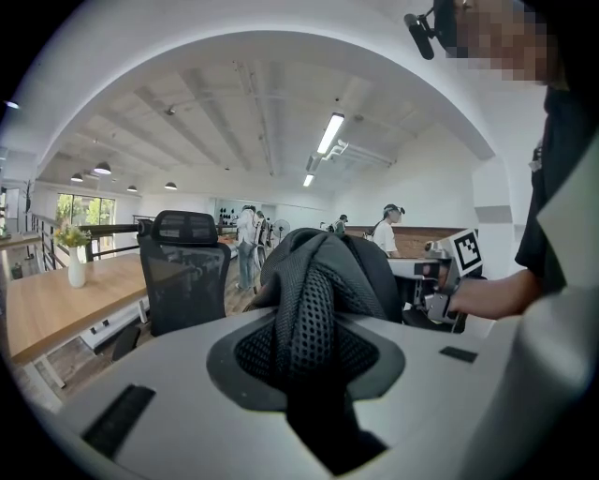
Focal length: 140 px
Query: How far does the spot at pixel [213, 145] lie from the point of view of this shot? (in metres) Return JSON.
Result: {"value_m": 4.01}
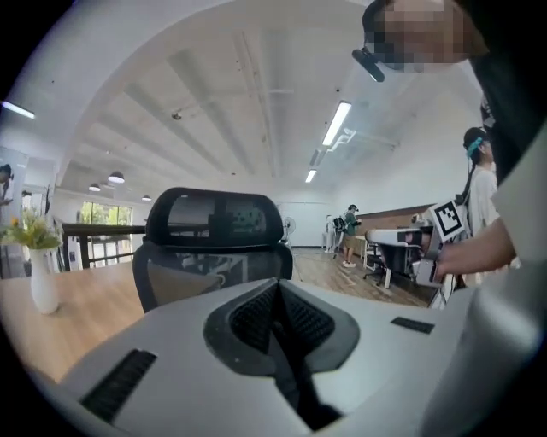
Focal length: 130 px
Query: How far does the chair at [214, 230] lie from the point of view of this shot? (in metres) Return JSON.
Result: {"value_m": 0.34}
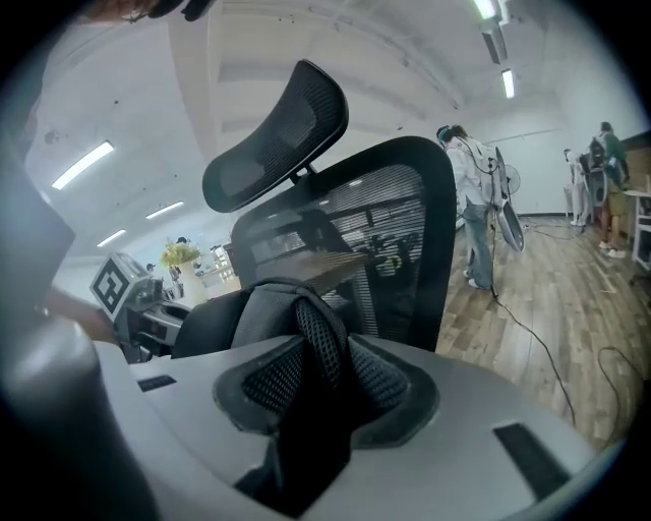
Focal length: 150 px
Query: How far does the spot at pixel [433, 158] lie from the point of view of this shot? (in metres) Return JSON.
Result: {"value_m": 0.15}
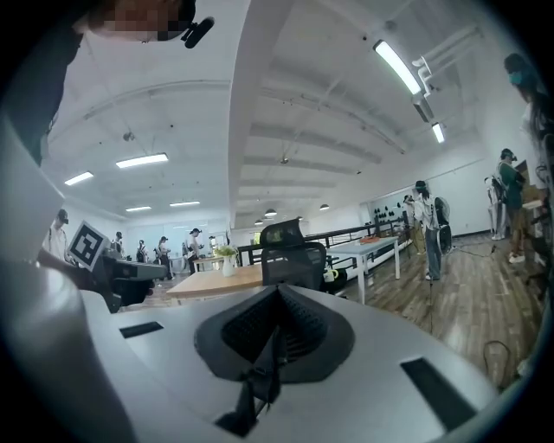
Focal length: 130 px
Query: How far does the spot at pixel [346, 294] lie from the point of view of this shot? (in metres) Return JSON.
Result: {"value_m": 1.86}
